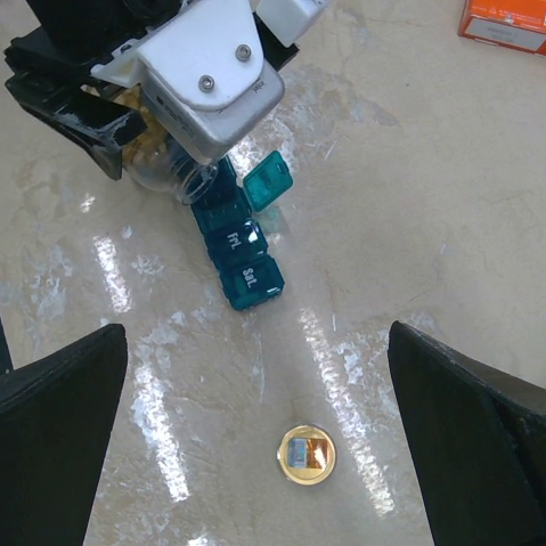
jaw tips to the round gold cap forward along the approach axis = 1.6 cm
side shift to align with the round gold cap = right by 3.0 cm
